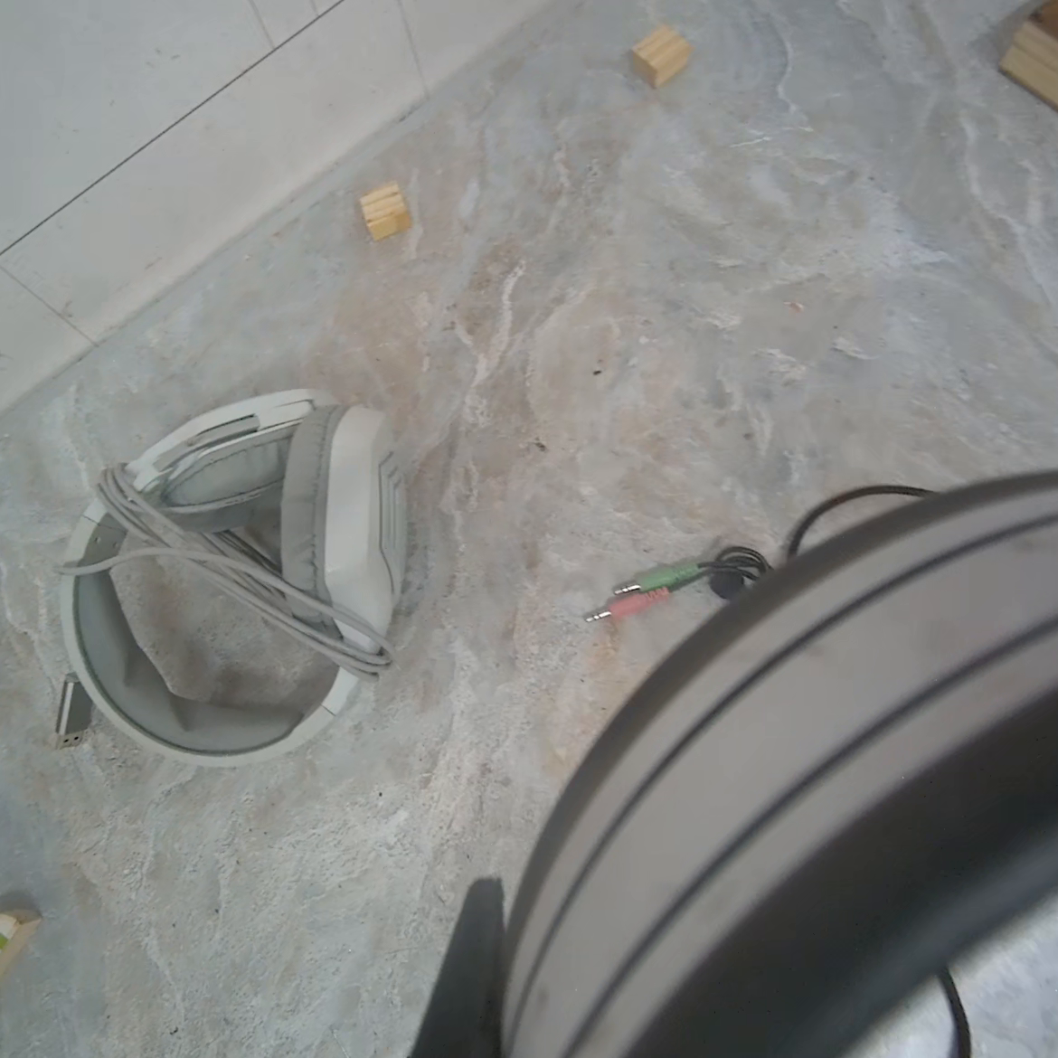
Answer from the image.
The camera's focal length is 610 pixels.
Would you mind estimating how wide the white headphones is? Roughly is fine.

7 in

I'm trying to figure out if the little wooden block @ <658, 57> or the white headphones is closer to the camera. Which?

The white headphones

